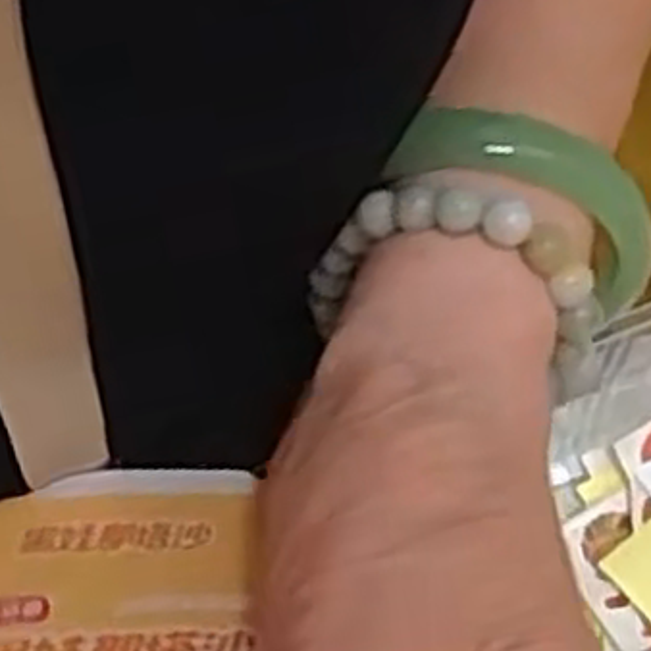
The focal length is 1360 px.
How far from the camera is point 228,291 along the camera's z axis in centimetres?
34.1

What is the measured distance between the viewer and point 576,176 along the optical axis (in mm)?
281

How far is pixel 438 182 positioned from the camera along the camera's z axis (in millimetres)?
266

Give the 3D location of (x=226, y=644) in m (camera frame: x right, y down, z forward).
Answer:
(-0.019, 0.061, 0.255)

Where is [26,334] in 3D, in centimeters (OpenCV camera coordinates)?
(-5.5, 0.2, 24.8)

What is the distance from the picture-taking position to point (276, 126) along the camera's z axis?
0.342 m

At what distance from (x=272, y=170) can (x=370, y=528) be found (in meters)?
0.144

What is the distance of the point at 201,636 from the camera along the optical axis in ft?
0.840

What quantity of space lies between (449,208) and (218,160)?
96 millimetres

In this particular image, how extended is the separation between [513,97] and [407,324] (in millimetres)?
64

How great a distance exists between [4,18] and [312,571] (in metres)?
0.097

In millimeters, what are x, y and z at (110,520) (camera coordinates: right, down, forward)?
(-44, 40, 278)

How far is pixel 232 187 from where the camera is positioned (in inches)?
13.52

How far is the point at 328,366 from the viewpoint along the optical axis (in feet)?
0.827

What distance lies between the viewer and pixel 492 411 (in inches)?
9.37

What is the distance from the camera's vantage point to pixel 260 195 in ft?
1.126

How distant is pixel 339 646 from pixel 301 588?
0.47 inches

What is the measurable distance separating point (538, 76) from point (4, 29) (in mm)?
123
